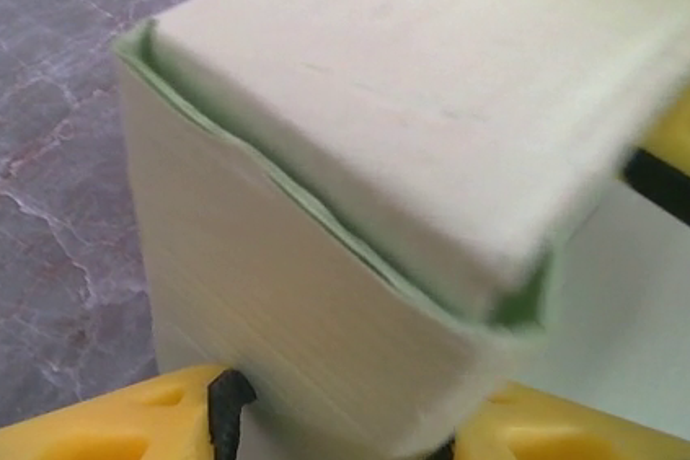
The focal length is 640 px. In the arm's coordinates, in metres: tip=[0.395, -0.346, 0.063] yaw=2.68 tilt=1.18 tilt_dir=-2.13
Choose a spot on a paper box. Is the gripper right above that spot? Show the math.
Paper box: pixel (421, 105)
Where the gripper would land: (324, 392)
Offset right in the image ≈ -0.004 m
Offset up in the image ≈ 0.001 m
Image right, in the arm's axes = (cos(yaw), sin(yaw)) = (cos(2.68), sin(2.68)) = (-0.895, 0.445)
Image up, in the arm's axes = (-sin(yaw), cos(yaw)) = (-0.445, -0.895)
Move = offset right · image right + offset up · image up = -0.004 · (-0.895, 0.445) + 0.001 · (-0.445, -0.895) = (0.003, -0.003) m
New position = tip + move = (0.395, -0.346) + (0.003, -0.003) = (0.398, -0.349) m
Length of the move = √(0.003² + (-0.003)²) = 0.004 m
Lined up (within 0.02 m)? 0.004 < 0.02, so yes
